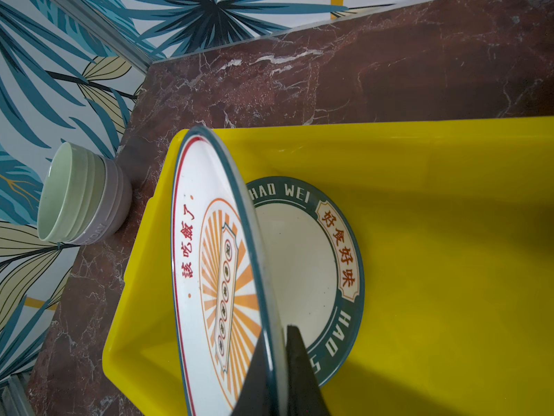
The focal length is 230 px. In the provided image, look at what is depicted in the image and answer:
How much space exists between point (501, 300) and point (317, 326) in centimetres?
14.3

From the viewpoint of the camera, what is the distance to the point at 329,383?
0.219 m

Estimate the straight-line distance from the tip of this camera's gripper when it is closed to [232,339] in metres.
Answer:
0.075

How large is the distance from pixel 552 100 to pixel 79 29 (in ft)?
2.577

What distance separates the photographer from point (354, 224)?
0.242 m

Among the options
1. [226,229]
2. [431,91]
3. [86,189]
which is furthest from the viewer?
[86,189]

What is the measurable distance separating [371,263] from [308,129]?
13.4cm

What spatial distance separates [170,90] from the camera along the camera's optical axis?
49.1 centimetres

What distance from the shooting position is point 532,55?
209 millimetres

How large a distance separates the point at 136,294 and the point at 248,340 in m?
0.174

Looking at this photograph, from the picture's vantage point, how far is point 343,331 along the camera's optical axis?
0.194m

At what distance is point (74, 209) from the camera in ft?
1.158

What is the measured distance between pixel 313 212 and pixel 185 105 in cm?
36.0

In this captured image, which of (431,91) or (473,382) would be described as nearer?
(473,382)

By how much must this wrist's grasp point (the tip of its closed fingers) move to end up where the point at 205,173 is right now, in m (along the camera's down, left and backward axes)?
(-0.071, 0.048, -0.064)

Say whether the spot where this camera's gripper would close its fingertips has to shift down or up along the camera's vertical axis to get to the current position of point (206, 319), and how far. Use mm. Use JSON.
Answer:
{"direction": "down", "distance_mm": 38}

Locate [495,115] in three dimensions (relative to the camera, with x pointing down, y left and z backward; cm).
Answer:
(-7.9, -20.1, -21.2)

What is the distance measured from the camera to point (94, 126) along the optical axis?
0.557m

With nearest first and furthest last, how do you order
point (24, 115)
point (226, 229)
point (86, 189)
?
1. point (226, 229)
2. point (86, 189)
3. point (24, 115)

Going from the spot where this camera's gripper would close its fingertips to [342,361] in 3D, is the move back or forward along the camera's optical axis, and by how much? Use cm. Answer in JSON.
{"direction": "forward", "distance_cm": 9.3}

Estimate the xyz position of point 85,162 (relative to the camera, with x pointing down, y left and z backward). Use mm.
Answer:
(-67, 301, -368)

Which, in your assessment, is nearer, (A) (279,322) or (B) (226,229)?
(A) (279,322)

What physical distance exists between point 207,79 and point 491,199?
0.453m

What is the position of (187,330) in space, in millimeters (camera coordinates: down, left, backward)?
(103, 81, -213)

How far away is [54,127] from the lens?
1.638 ft

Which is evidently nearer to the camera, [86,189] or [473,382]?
[473,382]

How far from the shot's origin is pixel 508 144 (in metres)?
0.126
